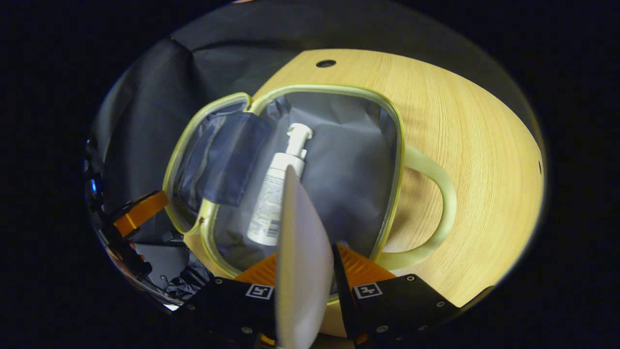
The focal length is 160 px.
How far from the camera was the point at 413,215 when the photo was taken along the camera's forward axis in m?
0.167

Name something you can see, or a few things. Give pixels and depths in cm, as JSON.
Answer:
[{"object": "open suitcase", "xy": [339, 145], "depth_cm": 21.3}]

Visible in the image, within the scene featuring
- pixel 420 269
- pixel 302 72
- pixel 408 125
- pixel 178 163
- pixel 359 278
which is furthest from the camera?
pixel 302 72

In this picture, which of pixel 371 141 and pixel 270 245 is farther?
pixel 371 141

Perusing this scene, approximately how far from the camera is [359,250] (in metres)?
0.165

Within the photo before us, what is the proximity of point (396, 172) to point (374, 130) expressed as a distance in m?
0.097

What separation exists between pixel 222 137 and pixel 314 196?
21.6 cm

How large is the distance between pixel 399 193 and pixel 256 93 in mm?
413

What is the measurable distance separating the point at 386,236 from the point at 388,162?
0.108m

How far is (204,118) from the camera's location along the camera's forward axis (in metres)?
0.276

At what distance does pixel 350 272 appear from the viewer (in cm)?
8.8

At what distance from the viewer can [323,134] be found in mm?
225

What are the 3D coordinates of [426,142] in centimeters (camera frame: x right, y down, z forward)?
(17.1, -6.2, 17.9)

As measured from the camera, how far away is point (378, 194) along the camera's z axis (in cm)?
17.8

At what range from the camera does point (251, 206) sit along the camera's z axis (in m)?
0.220

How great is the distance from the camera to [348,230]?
18.1 cm

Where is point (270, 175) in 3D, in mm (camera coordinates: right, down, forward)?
(-49, -6, 183)

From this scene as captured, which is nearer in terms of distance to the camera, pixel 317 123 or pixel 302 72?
pixel 317 123
